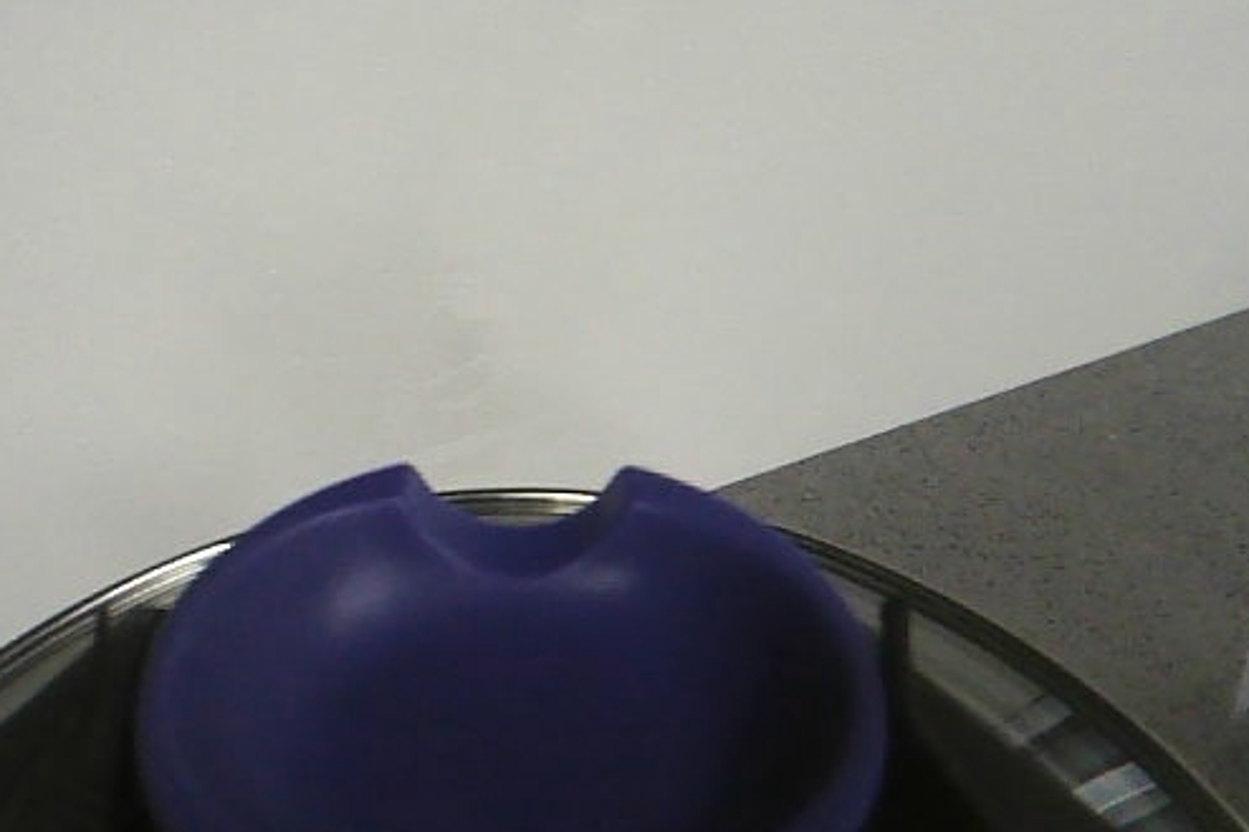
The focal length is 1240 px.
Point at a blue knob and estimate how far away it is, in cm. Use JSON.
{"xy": [494, 762], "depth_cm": 9.8}
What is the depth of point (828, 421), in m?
0.52
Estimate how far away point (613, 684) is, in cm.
10.3
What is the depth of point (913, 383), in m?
0.53
